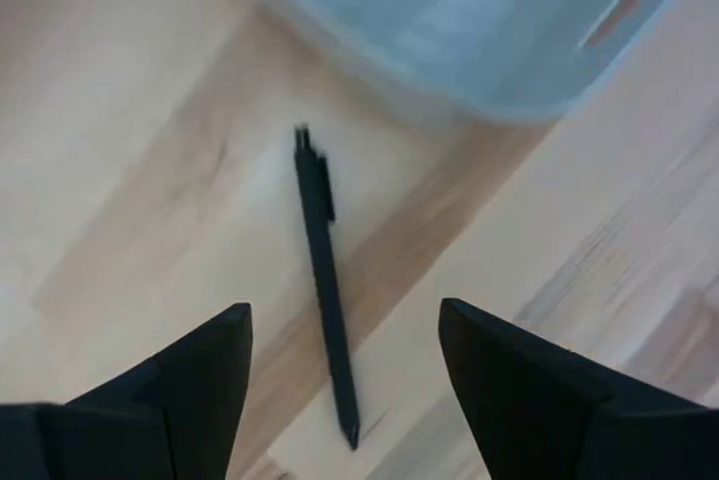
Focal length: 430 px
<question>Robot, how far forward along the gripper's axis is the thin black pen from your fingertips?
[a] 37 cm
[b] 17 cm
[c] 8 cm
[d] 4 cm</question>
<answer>[c] 8 cm</answer>
